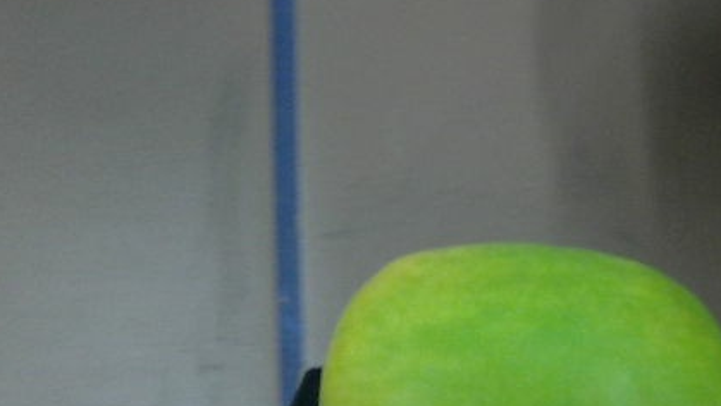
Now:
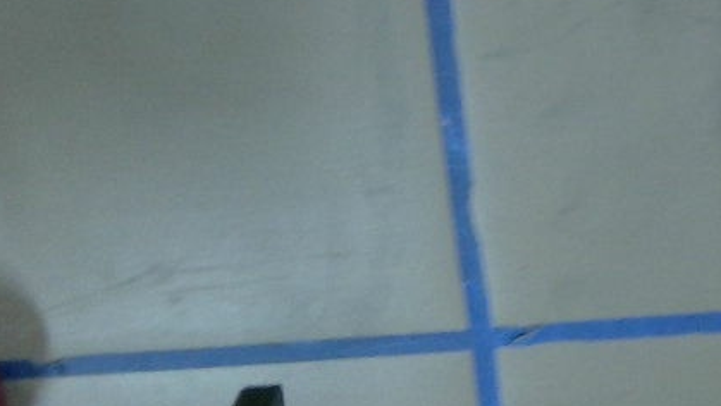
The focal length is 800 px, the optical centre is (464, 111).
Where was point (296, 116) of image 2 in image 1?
[140, 285]
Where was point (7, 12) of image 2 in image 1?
out of view
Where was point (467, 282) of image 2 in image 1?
out of view
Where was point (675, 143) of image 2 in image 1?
hidden
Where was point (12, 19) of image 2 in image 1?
out of view
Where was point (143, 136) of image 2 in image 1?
out of view
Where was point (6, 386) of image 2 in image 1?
out of view
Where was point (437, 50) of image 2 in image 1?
[280, 227]
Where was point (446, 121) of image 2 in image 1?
[283, 298]
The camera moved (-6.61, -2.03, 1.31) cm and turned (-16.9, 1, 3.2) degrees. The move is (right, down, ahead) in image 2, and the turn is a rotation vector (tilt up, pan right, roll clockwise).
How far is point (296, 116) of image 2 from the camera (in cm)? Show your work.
Same point in image 1: (140, 285)
Lens distortion: small
Without the rotation = (140, 285) rotated by (16.9, -1, -3.2) degrees = (135, 65)
Parallax in x = 135 − 296 = -161 px
Pixels from centre = 135 − 464 = -329 px
Depth = (focal length × move right − pixels from centre × move ahead) / parallax = (800 × (-6.61) − (-329) × 1.31) / (-161) = (-5288 − (-430.99)) / (-161) = -4857.01 / (-161) = 30.2 cm
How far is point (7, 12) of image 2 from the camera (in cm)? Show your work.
Same point in image 1: out of view, so can't triangulate
Estimated depth ≈ 29.2 cm
